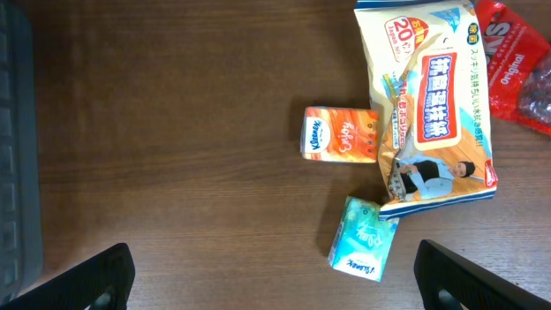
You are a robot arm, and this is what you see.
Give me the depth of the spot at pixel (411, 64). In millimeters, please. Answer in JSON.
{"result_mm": 266}

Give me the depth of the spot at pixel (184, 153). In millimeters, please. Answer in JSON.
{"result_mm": 319}

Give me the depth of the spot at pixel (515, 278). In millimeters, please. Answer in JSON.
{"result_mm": 311}

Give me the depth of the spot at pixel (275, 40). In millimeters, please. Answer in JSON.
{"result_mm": 320}

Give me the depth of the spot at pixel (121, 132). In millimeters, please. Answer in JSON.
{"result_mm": 320}

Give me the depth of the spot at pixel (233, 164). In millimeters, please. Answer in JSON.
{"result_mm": 318}

